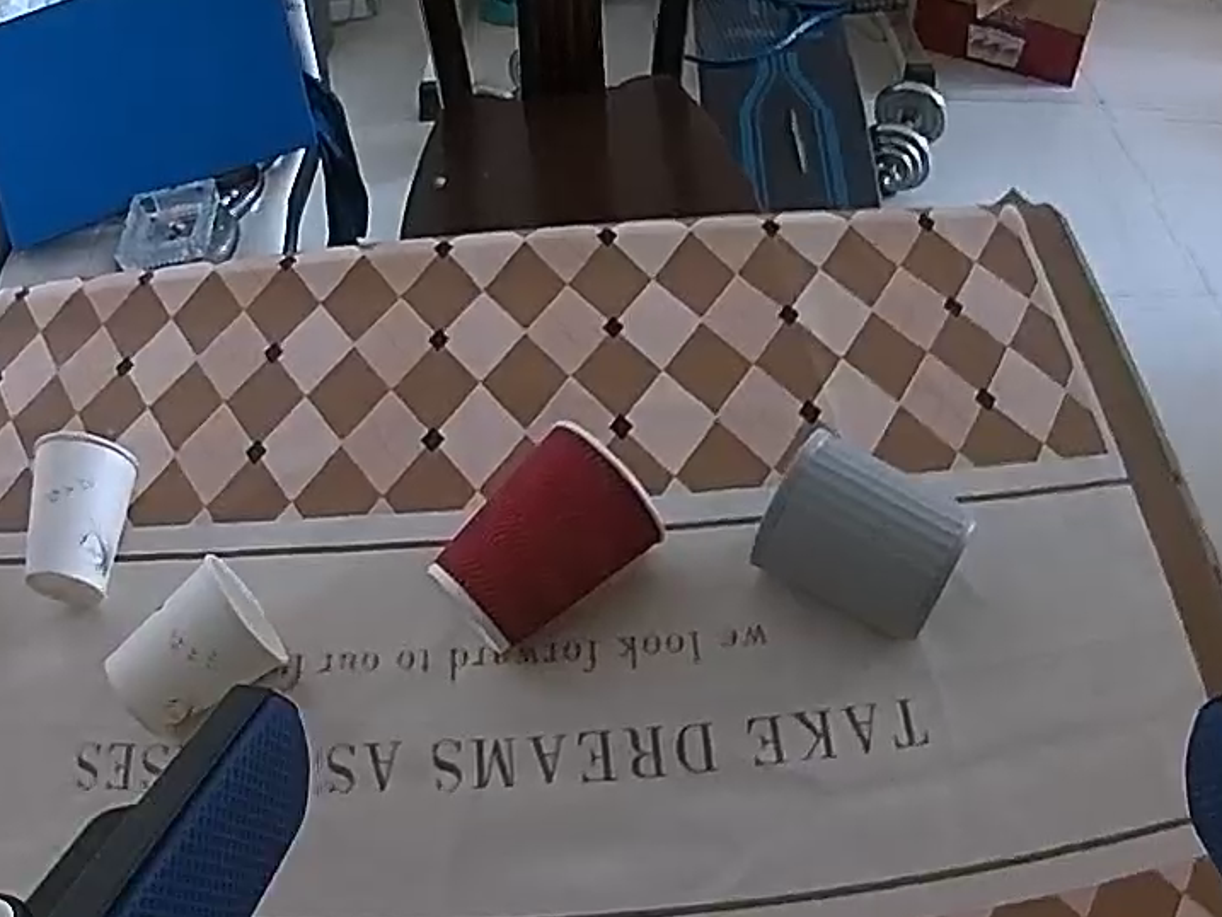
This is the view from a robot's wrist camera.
Going to the grey cup at (854, 532) after the red cup at (561, 525), would the gripper head right or left? Answer: Right.
If this photo were flipped vertically, which side of the red cup at (561, 525) would the grey cup at (854, 532) appear on, right or left? Answer: Right.
